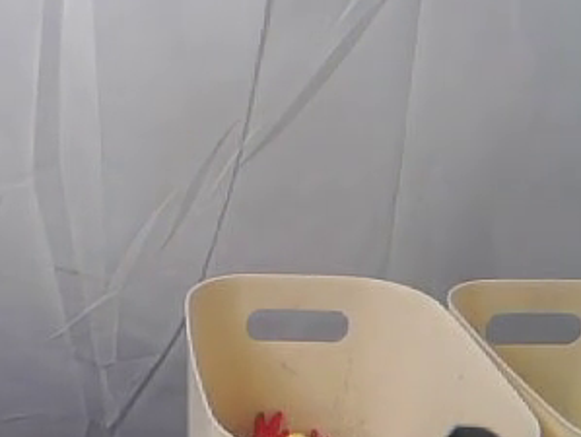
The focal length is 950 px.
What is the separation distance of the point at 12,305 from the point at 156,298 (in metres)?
0.13

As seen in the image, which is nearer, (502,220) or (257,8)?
(257,8)

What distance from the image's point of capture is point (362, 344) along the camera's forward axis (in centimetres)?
71.4

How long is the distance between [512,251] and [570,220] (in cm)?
5.8

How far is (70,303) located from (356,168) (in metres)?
0.28

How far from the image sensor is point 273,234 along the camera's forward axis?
0.84 m

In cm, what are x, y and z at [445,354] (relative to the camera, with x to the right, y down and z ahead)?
(10.2, 9.0, 65.1)

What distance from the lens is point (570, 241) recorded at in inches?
35.97

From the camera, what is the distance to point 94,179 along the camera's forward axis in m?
0.79

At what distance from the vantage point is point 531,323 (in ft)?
2.48

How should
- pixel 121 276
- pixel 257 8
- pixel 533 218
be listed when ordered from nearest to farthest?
pixel 257 8 < pixel 121 276 < pixel 533 218

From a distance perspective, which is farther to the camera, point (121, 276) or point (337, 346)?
point (121, 276)

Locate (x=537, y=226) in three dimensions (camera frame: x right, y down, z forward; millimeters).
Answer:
(221, 7, 899)

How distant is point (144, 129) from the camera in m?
0.78

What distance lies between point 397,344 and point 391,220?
0.602ft

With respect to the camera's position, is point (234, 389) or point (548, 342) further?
point (548, 342)

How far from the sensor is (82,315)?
837 millimetres

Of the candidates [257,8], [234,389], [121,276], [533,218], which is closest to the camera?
[234,389]

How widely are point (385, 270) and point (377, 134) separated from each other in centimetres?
12.9

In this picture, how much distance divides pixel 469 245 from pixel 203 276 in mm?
244

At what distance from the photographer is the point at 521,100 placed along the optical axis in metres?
0.85

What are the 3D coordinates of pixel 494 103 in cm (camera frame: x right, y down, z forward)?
(17.2, -9.7, 84.4)

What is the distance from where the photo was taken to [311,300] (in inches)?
27.71
